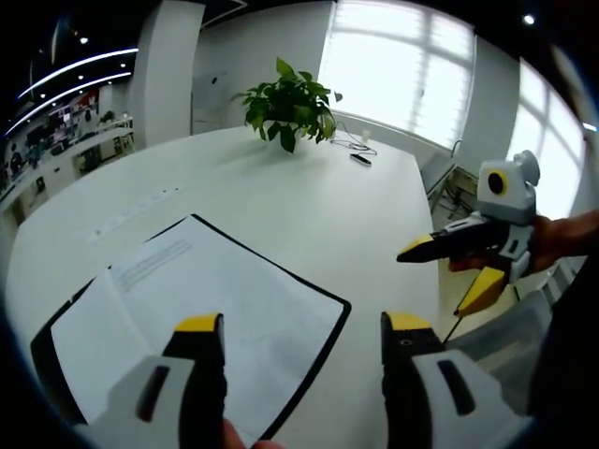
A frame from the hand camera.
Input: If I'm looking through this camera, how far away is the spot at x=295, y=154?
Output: 0.742 m.
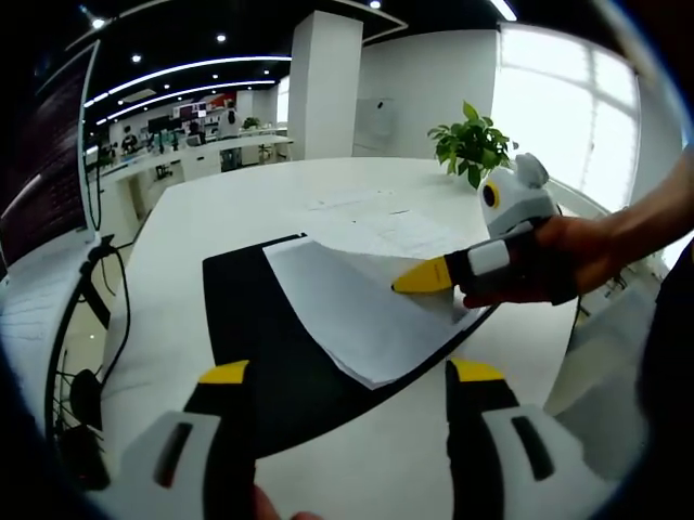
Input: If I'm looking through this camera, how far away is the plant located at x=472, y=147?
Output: 0.750 m.
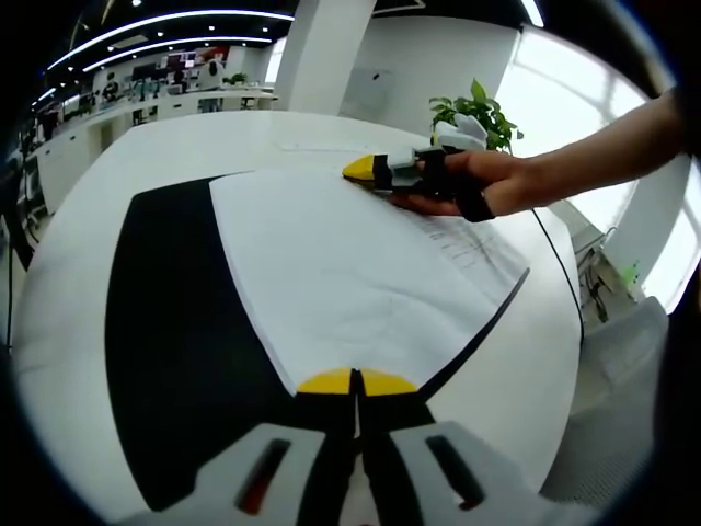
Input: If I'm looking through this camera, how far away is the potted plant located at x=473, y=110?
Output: 0.658 m.
